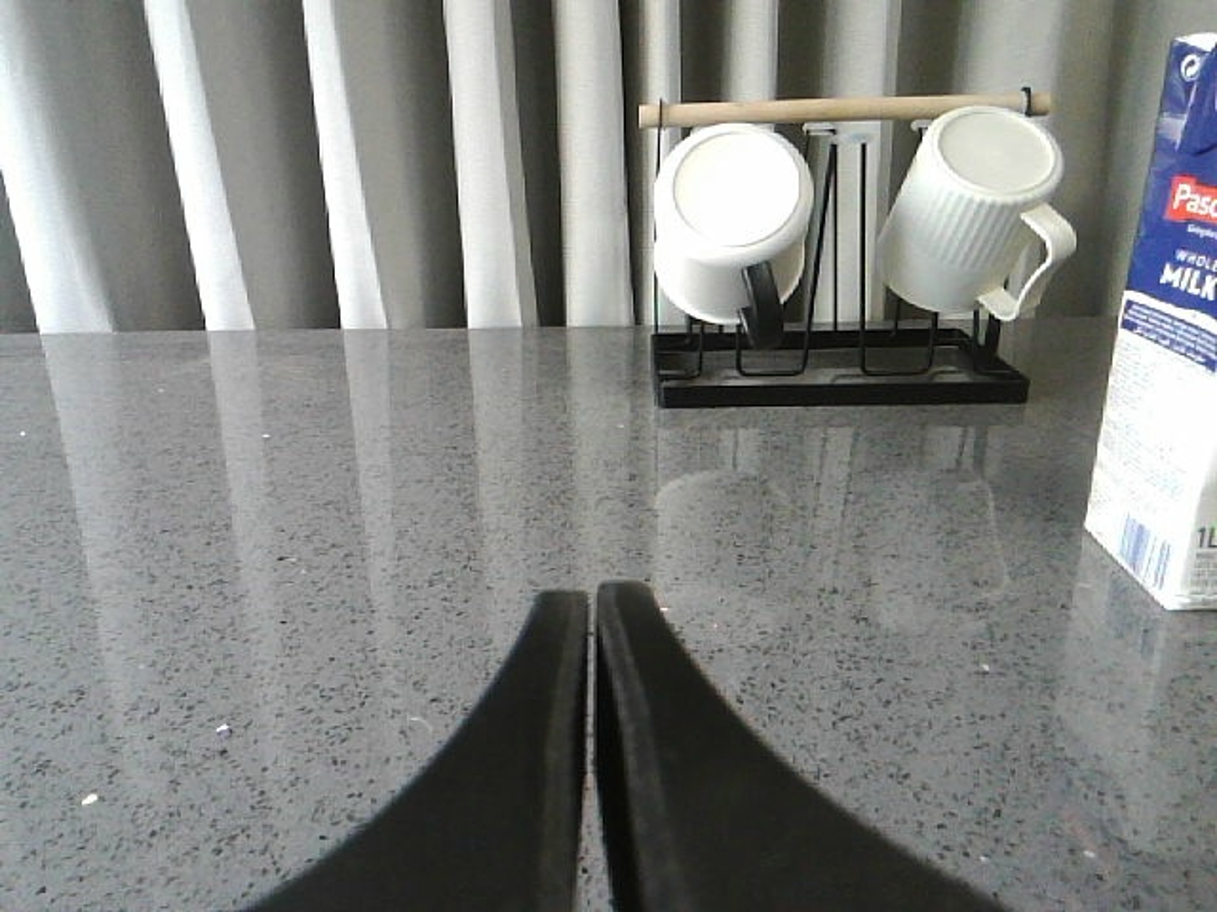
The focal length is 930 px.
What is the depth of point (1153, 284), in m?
0.36
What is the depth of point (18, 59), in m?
0.71
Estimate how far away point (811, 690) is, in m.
0.31
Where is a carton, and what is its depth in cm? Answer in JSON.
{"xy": [1151, 512], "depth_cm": 36.2}
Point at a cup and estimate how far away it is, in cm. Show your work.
Pixel: (970, 208)
Endpoints: (946, 312), (1030, 123)
Span in the image = √((1030 - 946)² + (312 - 123)²) = 207 px
Real span ≈ 11.4 cm
Distance = focal length · real span / span in the image = 930 · 11.4 / 207 = 51.2 cm
